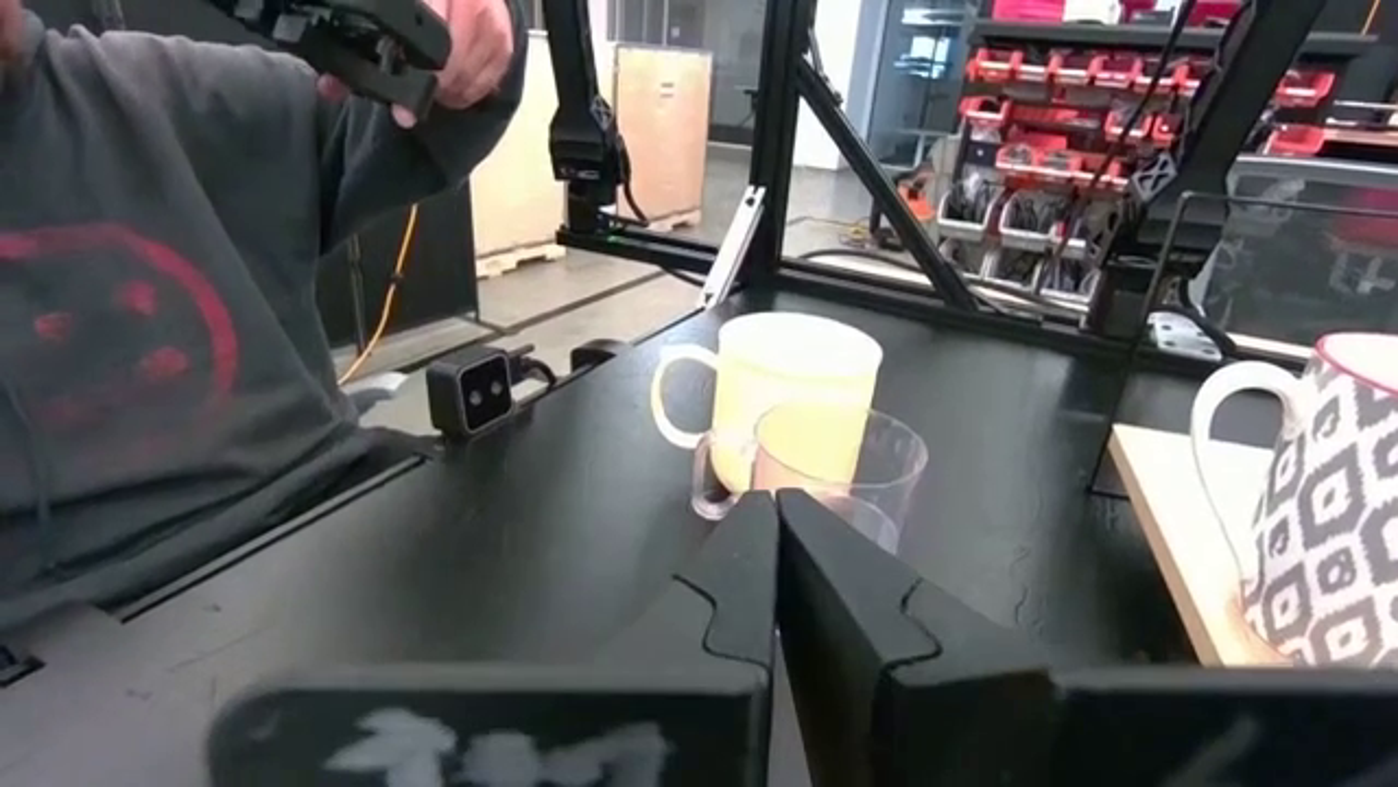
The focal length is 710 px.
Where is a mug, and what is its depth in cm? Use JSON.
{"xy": [794, 357], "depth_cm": 36.3}
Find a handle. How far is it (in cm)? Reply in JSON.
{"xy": [671, 436], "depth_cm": 40.1}
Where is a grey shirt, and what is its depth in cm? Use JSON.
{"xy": [191, 175], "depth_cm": 43.7}
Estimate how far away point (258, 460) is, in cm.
48.0
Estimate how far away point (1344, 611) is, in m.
0.228
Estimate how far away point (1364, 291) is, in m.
1.115
